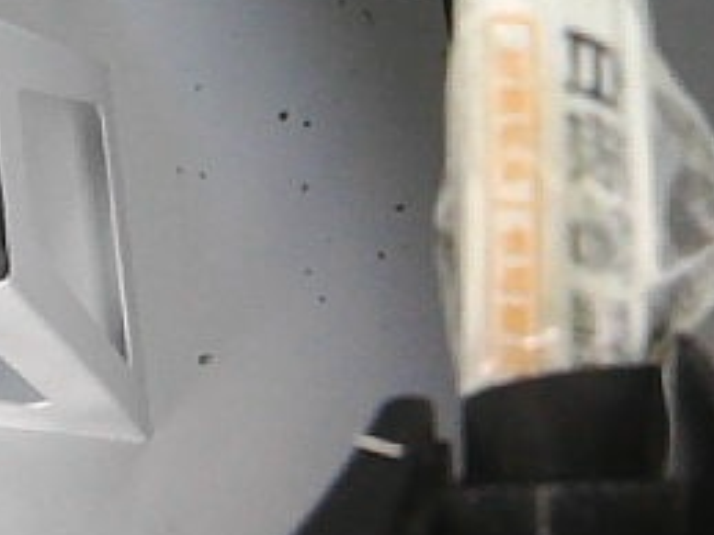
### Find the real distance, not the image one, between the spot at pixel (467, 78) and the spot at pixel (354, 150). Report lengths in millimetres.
The Euclidean distance from the spot at pixel (467, 78) to the spot at pixel (354, 150) measures 644 mm.

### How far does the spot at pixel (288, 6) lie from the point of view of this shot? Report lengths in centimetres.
The z-distance from the camera to the spot at pixel (288, 6) is 71.8 cm.

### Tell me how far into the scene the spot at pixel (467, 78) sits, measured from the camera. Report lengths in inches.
In this image, the depth of the spot at pixel (467, 78) is roughly 4.2 in.

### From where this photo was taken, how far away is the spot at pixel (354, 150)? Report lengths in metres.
From the lens, the spot at pixel (354, 150) is about 0.749 m away.

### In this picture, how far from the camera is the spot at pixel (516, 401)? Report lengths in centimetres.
The spot at pixel (516, 401) appears at a camera distance of 10.1 cm.

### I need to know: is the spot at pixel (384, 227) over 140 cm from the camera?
no

